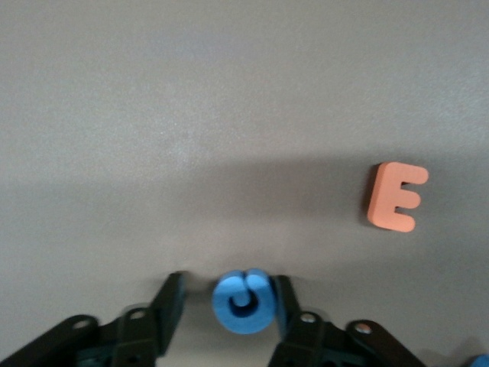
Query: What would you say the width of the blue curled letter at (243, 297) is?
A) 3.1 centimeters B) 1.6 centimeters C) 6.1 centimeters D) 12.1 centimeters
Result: A)
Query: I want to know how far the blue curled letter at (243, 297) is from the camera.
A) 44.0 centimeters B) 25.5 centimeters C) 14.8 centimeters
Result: C)
